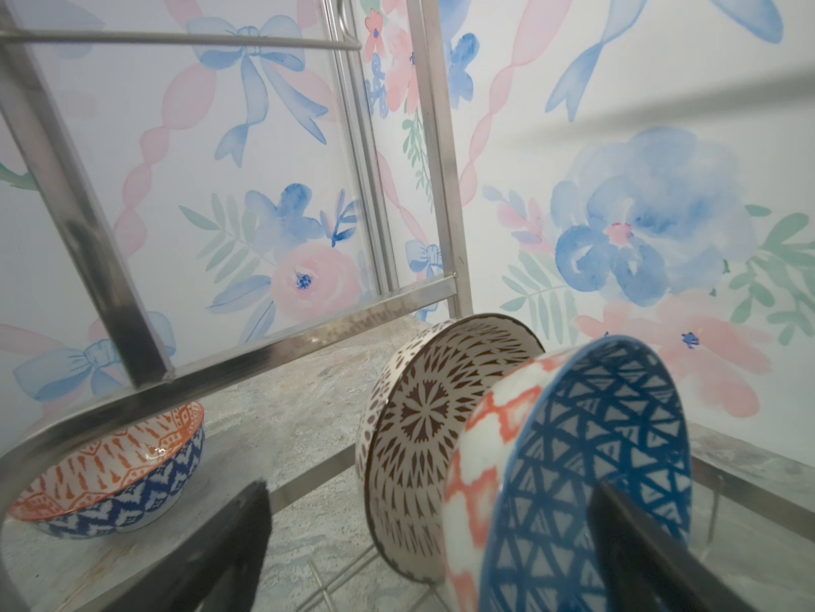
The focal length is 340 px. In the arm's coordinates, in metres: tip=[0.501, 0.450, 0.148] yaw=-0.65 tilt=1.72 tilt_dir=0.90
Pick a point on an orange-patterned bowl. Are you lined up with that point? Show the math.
Orange-patterned bowl: pixel (73, 491)
Where the gripper would land if lowered straight down: below the image
Error right in the image: about -0.291 m
Error up in the image: about 0.142 m
Image right, in the arm's axes = (cos(yaw), sin(yaw)) = (cos(-0.65), sin(-0.65)) = (0.796, -0.605)
Image up, in the arm's axes = (-sin(yaw), cos(yaw)) = (0.605, 0.796)
Move = error right * image right + error up * image up = -0.291 * (0.796, -0.605) + 0.142 * (0.605, 0.796) = (-0.146, 0.289) m
Goal = tip + move = (0.501, 0.450) + (-0.146, 0.289) = (0.355, 0.739) m
Length of the move = sqrt((-0.146)^2 + 0.289^2) = 0.324 m
Lined up (within 0.02 m)? 0.324 >= 0.02, so no
